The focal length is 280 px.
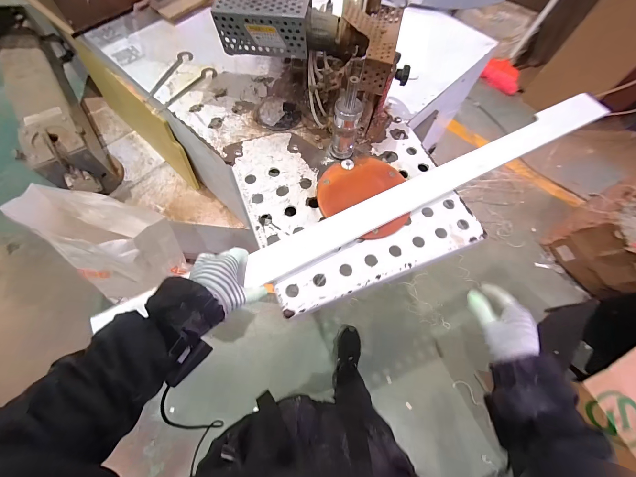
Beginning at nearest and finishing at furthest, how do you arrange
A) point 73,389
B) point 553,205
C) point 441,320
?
point 73,389
point 441,320
point 553,205

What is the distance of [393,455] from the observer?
0.420 meters

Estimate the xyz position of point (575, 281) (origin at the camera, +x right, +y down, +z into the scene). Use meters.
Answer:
(1.332, 0.224, 1.433)

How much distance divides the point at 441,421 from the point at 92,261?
1.405 metres

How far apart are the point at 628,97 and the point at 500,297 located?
2012 millimetres

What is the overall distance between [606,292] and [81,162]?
2166 mm

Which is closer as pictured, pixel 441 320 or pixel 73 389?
pixel 73 389

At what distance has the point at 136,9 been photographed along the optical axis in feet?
2.724

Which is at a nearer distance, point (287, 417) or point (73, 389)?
point (73, 389)

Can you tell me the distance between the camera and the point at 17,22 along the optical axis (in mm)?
1043

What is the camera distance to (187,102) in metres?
0.691

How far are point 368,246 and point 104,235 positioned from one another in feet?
2.765

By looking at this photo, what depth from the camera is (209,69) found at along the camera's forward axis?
73.6cm

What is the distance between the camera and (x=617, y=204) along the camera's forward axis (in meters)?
1.254

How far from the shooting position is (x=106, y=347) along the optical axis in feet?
1.055

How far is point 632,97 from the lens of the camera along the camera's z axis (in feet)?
5.013

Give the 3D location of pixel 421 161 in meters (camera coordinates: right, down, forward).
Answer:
(0.235, -0.176, 0.629)

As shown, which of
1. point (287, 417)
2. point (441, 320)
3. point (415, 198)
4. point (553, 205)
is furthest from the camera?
point (553, 205)

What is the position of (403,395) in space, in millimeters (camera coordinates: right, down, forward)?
(370, 682, 1199)

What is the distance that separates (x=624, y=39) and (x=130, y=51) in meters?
2.358

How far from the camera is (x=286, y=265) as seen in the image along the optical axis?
51.0cm

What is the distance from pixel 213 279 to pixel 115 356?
148 mm

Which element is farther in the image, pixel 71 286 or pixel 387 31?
pixel 71 286
